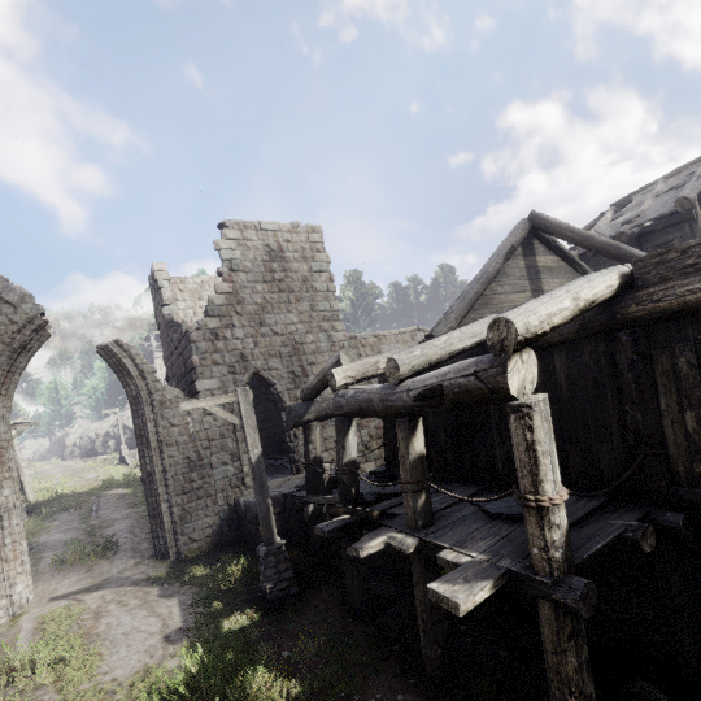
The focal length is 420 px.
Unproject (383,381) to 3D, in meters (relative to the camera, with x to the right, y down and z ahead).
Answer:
(0.91, 0.86, 11.27)

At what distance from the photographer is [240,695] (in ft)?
20.1

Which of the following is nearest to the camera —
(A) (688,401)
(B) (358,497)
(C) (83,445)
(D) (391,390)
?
(A) (688,401)

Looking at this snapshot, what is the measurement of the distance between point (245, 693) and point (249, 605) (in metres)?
3.23

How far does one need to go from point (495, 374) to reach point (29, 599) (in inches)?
521

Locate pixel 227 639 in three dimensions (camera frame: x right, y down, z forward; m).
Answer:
(-2.34, 5.54, 7.75)

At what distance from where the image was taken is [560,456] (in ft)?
20.6

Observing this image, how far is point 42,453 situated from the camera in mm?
60540

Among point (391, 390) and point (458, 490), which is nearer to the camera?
point (391, 390)

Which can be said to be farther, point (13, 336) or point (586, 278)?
point (13, 336)

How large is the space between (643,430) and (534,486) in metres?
2.13

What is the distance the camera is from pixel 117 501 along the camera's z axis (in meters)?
20.7

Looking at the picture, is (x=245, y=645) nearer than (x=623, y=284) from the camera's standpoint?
No

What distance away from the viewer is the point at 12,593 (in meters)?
10.3

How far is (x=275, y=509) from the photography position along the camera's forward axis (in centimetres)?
1176

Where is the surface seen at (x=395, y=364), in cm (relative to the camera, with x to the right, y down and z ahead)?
(68, 22, 622)

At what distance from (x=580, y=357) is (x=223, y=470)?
11.3m

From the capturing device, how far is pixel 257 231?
53.4 feet

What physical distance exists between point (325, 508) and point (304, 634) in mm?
2980

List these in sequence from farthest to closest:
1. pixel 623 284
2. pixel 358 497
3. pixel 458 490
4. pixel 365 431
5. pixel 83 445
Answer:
pixel 83 445 > pixel 365 431 > pixel 358 497 > pixel 458 490 > pixel 623 284

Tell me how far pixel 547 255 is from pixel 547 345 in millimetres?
7220

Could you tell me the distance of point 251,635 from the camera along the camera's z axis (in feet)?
25.5

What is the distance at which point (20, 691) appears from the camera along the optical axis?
720cm
